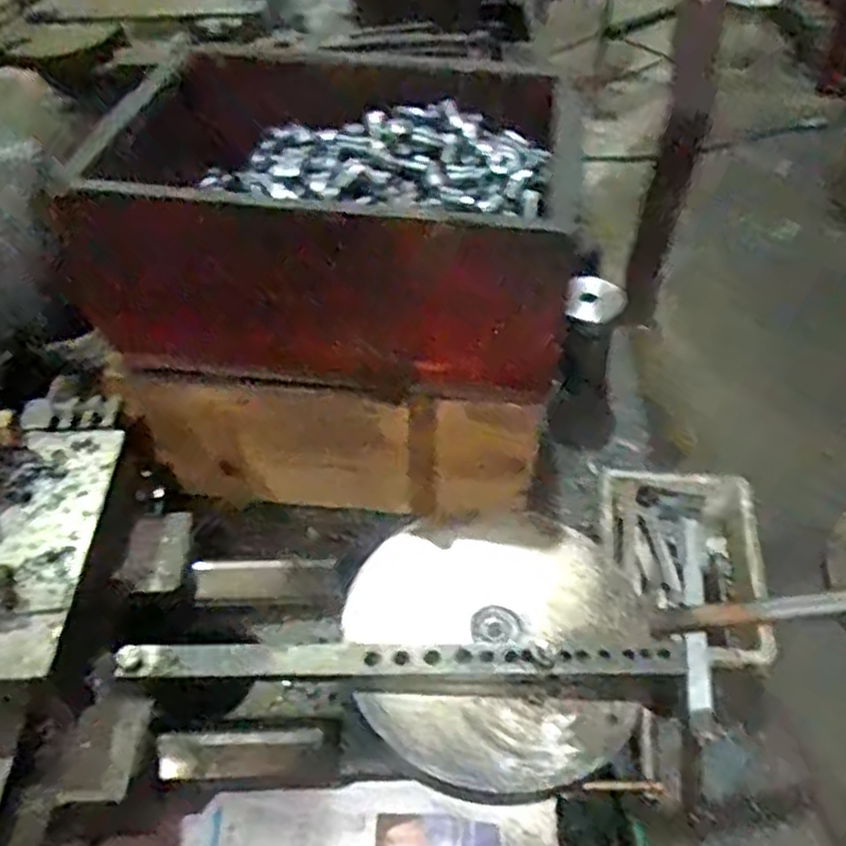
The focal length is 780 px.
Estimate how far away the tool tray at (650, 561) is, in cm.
64.9
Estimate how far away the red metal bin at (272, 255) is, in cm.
63.5
